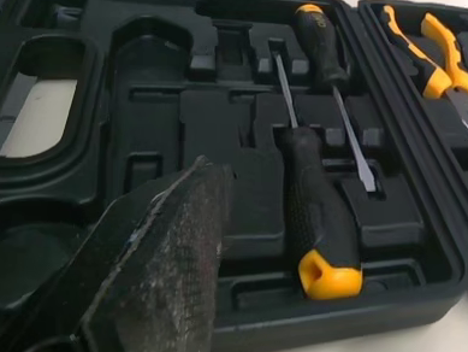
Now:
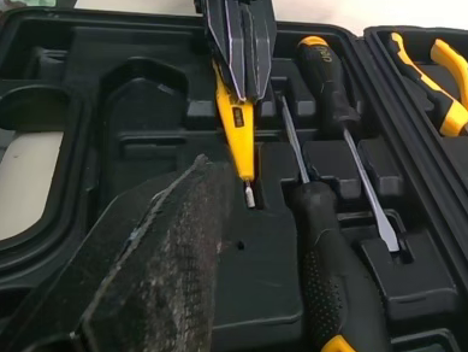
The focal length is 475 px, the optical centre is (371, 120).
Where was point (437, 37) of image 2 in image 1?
[427, 12]
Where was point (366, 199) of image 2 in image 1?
[349, 146]
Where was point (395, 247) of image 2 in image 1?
[372, 188]
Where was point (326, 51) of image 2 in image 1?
[321, 17]
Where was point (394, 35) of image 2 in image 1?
[386, 7]
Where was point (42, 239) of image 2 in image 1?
[61, 159]
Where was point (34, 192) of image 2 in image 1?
[52, 127]
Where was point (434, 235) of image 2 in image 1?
[408, 179]
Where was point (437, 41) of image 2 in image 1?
[427, 15]
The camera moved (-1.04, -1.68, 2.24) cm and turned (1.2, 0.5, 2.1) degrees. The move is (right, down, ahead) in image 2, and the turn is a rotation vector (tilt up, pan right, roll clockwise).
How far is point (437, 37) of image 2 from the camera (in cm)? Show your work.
In image 1: (427, 12)
Lens distortion: small
Corrected for the turn = (427, 12) rotated by (-1.2, -0.5, -2.1) degrees = (419, 21)
Shift in x = 419 − 437 = -18 px
Pixels from centre = 419 − 371 = 48 px
Depth = (focal length × move right − pixels from centre × move ahead) ÷ shift = (475 × (-1.04) − 48 × 2.24) ÷ (-18) = (-494 − 107.52) ÷ (-18) = -601.52 ÷ (-18) = 33.4 cm
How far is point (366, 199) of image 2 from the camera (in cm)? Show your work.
In image 1: (349, 146)
Lens distortion: small
Corrected for the turn = (349, 146) rotated by (-1.2, -0.5, -2.1) degrees = (346, 157)
Shift in y = 157 − 199 = -42 px
Pixels from centre = 157 − 120 = 37 px
Depth = (focal length × move down − pixels from centre × move ahead) ÷ shift = (475 × (-1.68) − 37 × 2.24) ÷ (-42) = (-798 − 82.88) ÷ (-42) = -880.88 ÷ (-42) = 21.0 cm
